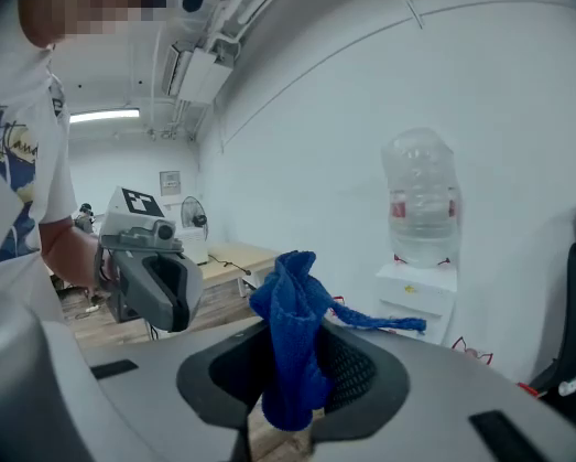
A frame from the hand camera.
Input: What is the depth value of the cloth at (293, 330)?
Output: 78mm
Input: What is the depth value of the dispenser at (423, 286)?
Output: 453mm
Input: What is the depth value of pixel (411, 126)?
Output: 622mm
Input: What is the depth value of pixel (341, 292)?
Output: 1082mm
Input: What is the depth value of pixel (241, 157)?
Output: 1887mm
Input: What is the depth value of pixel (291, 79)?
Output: 1139mm
